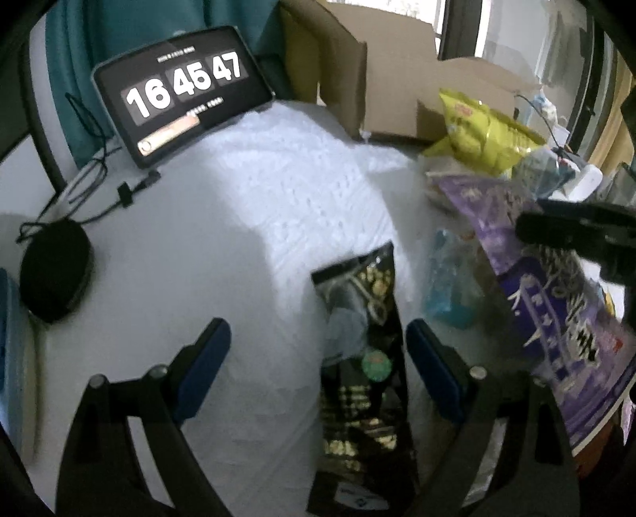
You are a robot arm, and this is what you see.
1. Is the spot at 169,257 farther from the camera than the spot at 421,69, or is it the other way around?
The spot at 421,69.
2. Under 70 mm from the camera, the spot at 177,296?
No.
3. The spot at 262,137 closer than 400 mm to the lens?
Yes.
4. In terms of depth, which comes first from the camera: the spot at 373,356 or the spot at 180,343?
The spot at 373,356.
5. What's the distance to the spot at 430,211 from the camera position?
200 mm.
